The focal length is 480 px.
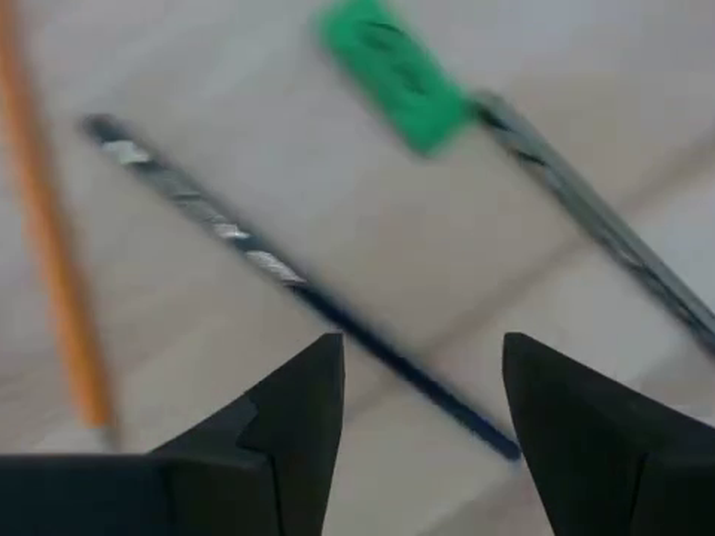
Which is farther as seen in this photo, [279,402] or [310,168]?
[310,168]

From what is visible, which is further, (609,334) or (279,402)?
(609,334)

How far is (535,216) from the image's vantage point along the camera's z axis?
0.444 ft

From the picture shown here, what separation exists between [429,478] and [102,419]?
3.87 inches

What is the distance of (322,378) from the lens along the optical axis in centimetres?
8.3

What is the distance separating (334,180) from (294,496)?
0.293 feet

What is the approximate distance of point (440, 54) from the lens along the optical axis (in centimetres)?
13.3

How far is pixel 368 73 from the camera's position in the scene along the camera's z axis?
0.130 m

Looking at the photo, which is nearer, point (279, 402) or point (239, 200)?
point (279, 402)

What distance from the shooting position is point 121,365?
0.471 feet

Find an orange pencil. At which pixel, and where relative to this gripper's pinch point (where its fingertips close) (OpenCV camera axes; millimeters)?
(43, 224), offset (-105, -33, 32)

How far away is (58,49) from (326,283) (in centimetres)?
9.9

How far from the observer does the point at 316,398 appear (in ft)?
0.260

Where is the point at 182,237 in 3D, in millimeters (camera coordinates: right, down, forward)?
(-50, -9, 140)

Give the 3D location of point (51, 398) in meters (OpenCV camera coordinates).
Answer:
(-0.090, 0.038, 0.145)

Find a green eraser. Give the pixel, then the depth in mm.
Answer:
(393, 75), 130 mm

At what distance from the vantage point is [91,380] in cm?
14.3

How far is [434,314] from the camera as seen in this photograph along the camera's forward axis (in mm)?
139

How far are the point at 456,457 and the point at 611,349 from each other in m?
0.056
